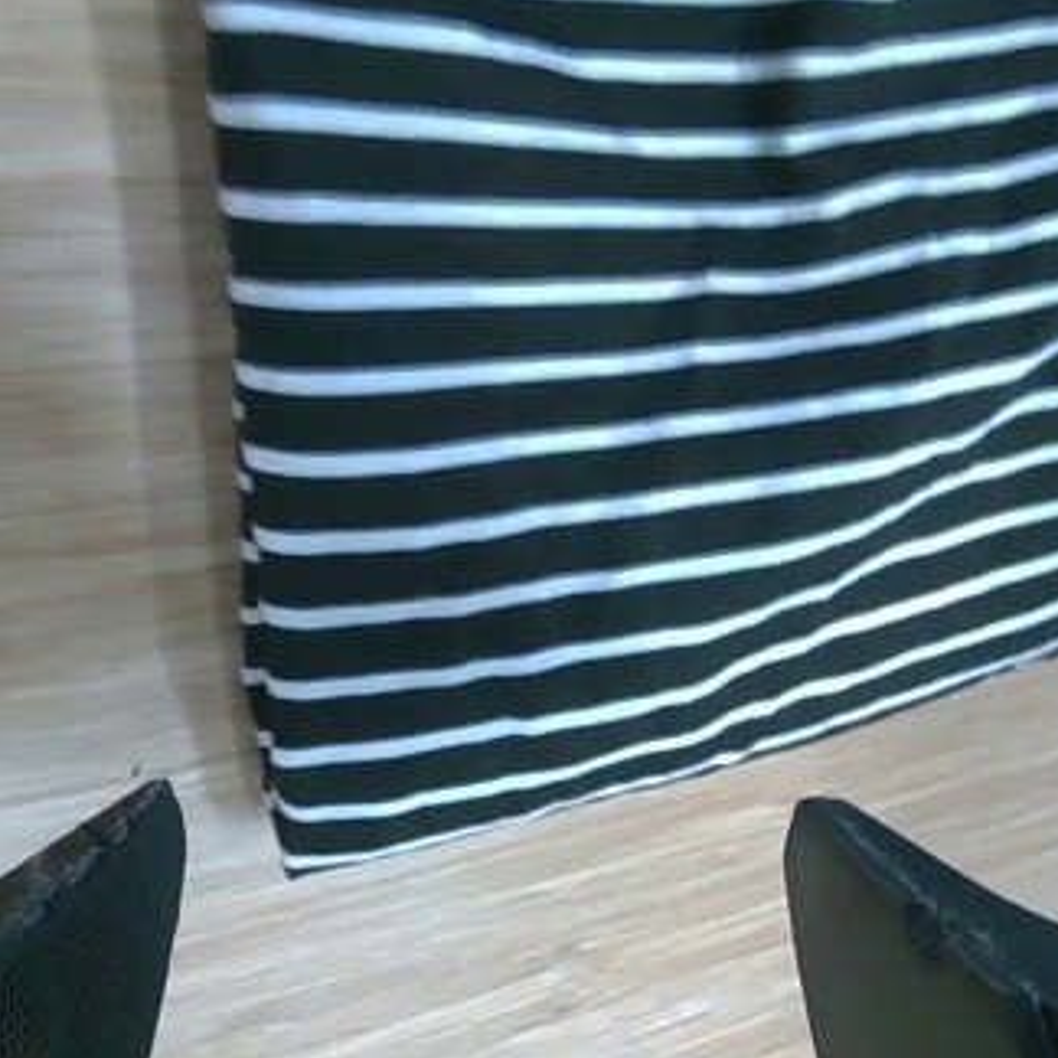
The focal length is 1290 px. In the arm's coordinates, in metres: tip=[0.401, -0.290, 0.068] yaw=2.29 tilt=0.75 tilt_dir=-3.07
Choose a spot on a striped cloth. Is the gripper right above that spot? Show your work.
Striped cloth: at (798, 288)
Going straight down, the gripper lands at: (359, 711)
Offset right in the image ≈ 0.071 m
Offset up in the image ≈ 0.058 m
Image right, in the arm's axes = (cos(yaw), sin(yaw)) = (cos(2.29), sin(2.29)) = (-0.659, 0.752)
Image up, in the arm's axes = (-sin(yaw), cos(yaw)) = (-0.752, -0.659)
Move = offset right * image right + offset up * image up = 0.071 * (-0.659, 0.752) + 0.058 * (-0.752, -0.659) = (-0.090, 0.015) m
Target = tip + move = (0.401, -0.290) + (-0.090, 0.015) = (0.311, -0.275) m
Length of the move = sqrt((-0.090)^2 + 0.015^2) = 0.091 m
Lined up (within 0.02 m)? 0.091 >= 0.02, so no
